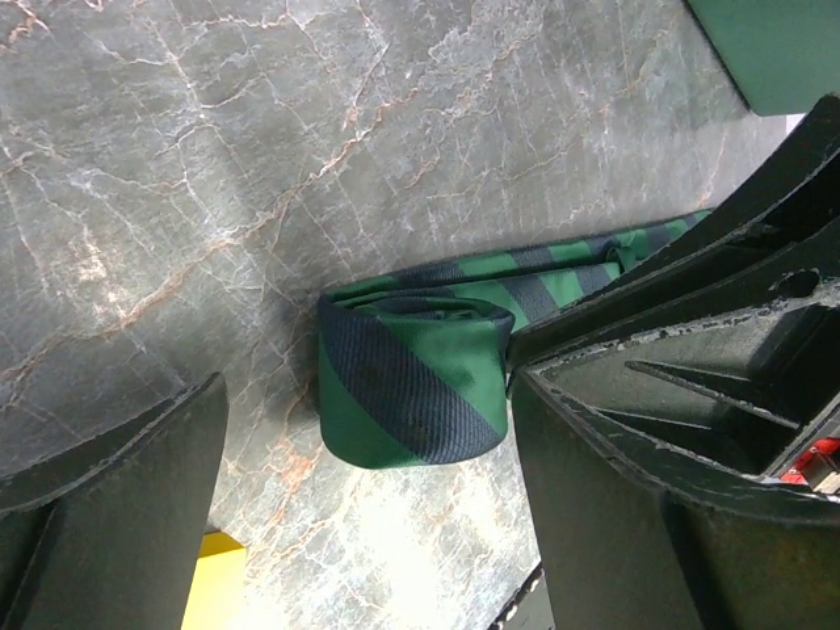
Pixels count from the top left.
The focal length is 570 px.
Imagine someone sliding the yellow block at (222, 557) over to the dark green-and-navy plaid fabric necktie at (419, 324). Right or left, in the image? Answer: right
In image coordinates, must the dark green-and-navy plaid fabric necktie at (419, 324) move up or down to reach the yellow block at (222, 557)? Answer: down
